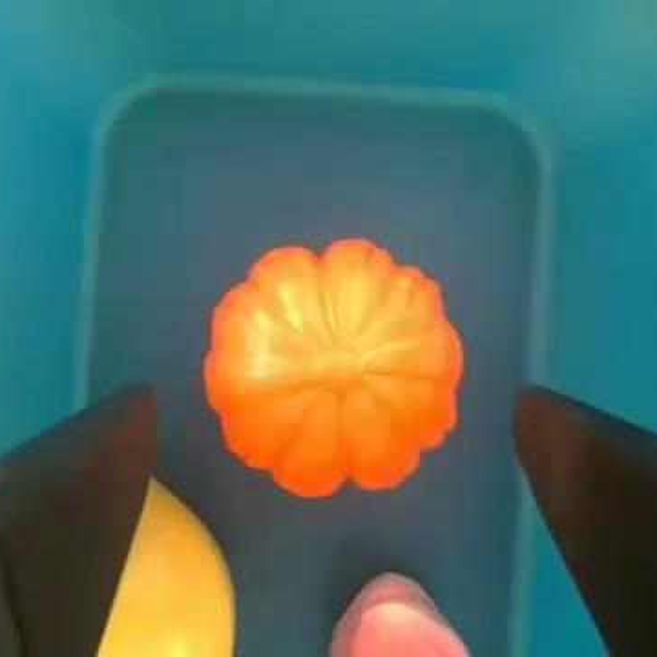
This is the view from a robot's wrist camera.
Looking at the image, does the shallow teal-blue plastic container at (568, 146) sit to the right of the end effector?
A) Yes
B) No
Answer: A) Yes
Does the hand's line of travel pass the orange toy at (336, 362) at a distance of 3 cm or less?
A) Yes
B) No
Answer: A) Yes
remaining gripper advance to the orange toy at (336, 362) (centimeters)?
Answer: 0.6 cm
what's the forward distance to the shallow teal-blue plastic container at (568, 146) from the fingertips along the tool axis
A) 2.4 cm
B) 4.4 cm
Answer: B) 4.4 cm
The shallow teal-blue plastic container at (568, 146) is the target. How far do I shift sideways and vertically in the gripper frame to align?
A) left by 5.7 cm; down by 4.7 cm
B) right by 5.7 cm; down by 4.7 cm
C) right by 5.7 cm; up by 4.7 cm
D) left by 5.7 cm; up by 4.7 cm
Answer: C) right by 5.7 cm; up by 4.7 cm
